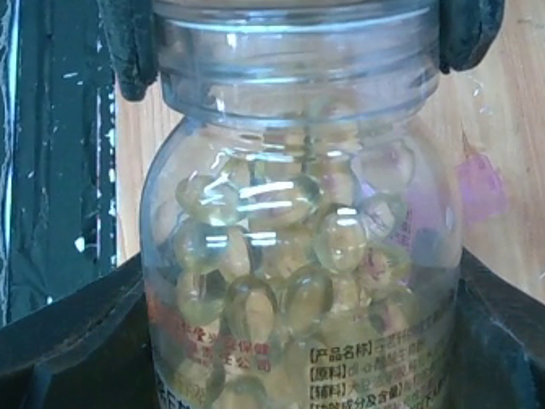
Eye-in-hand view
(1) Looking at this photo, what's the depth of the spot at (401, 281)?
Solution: 85mm
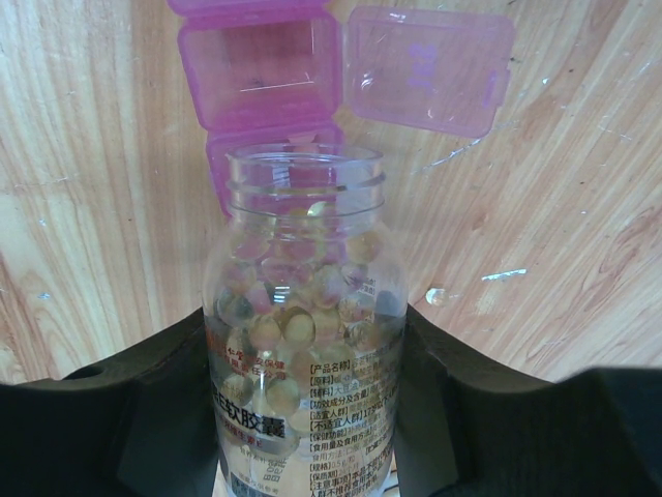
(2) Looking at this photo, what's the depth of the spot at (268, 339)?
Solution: 84mm
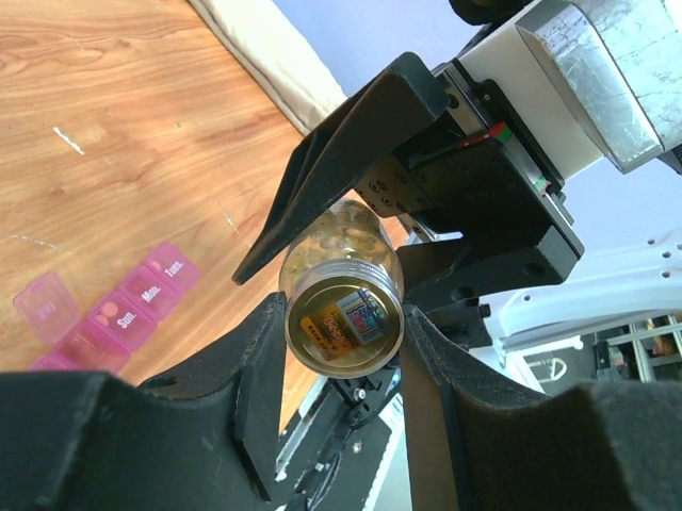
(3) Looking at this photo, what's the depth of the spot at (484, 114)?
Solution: 144mm
